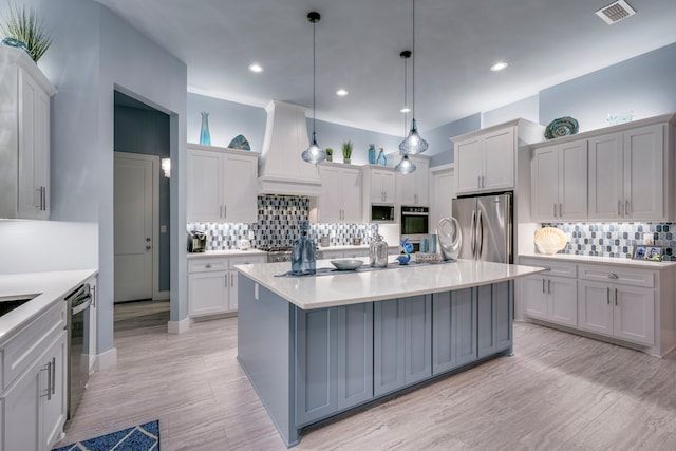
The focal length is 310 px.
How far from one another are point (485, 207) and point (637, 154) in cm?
157

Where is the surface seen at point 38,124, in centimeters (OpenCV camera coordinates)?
(-223, -75, 232)

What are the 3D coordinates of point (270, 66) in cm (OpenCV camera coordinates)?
(-80, -189, 371)

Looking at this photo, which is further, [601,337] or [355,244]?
[355,244]

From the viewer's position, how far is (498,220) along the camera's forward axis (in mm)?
4086

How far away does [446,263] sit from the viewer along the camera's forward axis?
2992mm

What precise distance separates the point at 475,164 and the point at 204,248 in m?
3.96

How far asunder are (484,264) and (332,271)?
1490mm

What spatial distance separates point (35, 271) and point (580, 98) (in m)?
6.08

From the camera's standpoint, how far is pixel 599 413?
2.08m

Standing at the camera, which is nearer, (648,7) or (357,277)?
(357,277)

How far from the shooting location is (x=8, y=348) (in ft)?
3.98

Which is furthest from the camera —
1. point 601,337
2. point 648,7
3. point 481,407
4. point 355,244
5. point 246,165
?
point 355,244

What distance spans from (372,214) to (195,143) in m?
3.04

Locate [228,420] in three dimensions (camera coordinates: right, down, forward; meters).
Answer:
(-0.70, 1.26, 2.01)

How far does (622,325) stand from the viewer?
3137 millimetres

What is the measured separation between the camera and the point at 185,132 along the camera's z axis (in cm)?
380

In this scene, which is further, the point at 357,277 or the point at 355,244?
the point at 355,244

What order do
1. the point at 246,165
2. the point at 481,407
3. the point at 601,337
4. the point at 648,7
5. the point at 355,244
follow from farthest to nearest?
1. the point at 355,244
2. the point at 246,165
3. the point at 601,337
4. the point at 648,7
5. the point at 481,407

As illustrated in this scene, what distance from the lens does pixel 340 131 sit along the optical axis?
588 centimetres

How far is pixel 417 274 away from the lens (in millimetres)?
2348

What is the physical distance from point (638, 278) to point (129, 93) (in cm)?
529

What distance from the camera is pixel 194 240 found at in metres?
4.13
